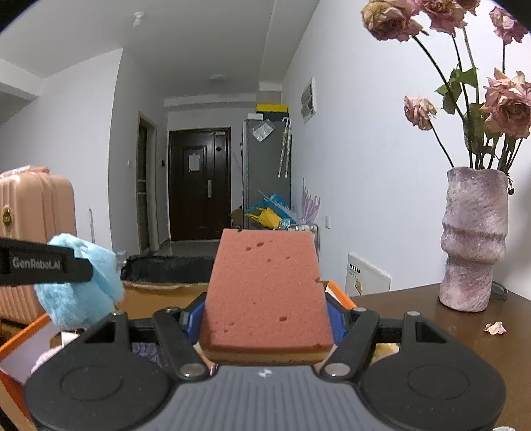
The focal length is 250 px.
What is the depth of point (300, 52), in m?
2.022
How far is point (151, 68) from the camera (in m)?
2.526
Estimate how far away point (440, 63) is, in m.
0.475
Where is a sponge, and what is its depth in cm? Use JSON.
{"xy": [264, 313], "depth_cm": 11.9}
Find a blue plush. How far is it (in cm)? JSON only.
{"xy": [74, 306], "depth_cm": 13.4}
